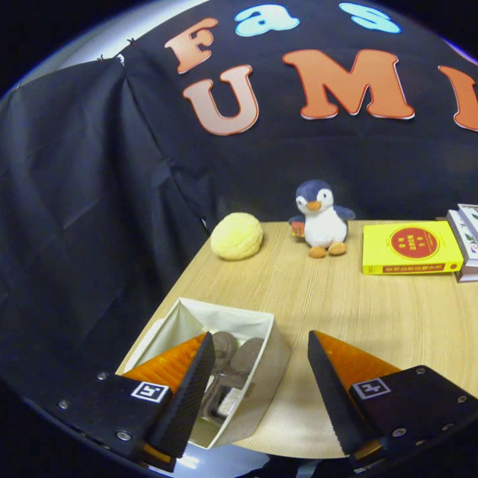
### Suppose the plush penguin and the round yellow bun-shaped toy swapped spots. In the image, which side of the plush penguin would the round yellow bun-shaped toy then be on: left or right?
Right.

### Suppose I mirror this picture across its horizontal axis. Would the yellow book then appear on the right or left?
Right.

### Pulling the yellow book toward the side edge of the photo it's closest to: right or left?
Right.

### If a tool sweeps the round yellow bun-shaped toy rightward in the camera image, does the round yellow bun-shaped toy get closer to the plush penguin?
Yes.

